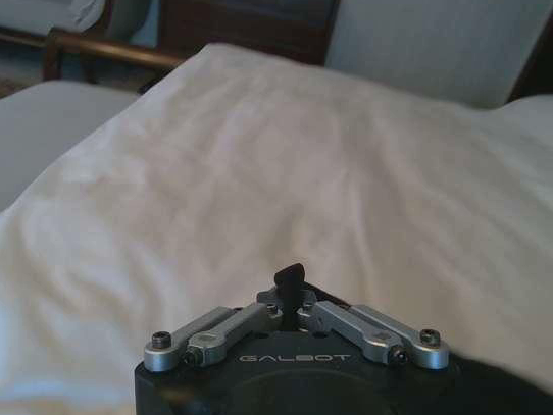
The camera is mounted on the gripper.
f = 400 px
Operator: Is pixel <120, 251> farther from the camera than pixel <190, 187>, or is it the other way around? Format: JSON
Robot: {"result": "pixel <190, 187>"}
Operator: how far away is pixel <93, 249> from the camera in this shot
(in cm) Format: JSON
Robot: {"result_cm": 36.2}
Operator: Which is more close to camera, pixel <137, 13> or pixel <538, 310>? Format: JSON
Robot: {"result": "pixel <538, 310>"}
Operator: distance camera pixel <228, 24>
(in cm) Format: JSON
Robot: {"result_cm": 247.2}
